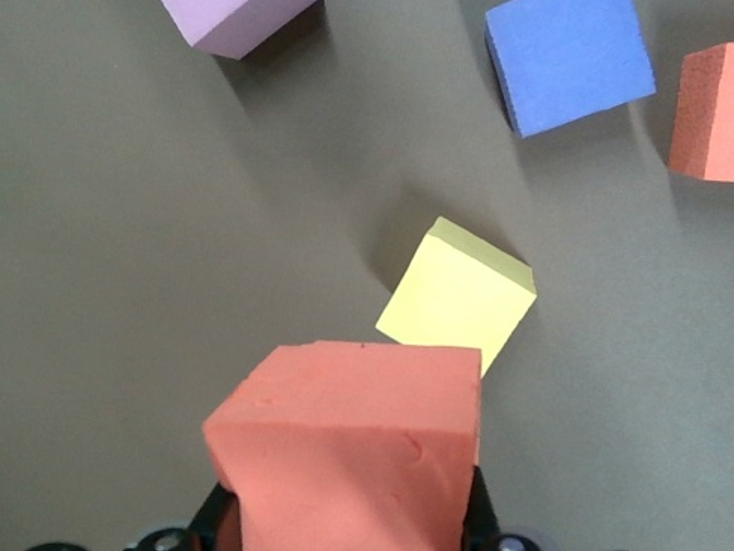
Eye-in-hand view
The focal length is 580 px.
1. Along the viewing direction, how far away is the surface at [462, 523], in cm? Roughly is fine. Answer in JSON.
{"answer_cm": 13}
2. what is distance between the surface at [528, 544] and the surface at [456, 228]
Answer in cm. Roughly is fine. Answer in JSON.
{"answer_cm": 24}
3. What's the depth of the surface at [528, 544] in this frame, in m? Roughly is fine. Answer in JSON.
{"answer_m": 0.11}
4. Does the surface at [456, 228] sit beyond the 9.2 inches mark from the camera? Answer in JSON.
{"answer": true}
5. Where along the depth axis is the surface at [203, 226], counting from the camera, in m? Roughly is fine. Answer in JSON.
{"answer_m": 0.38}
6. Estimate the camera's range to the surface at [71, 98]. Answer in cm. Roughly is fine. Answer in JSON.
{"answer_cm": 38}
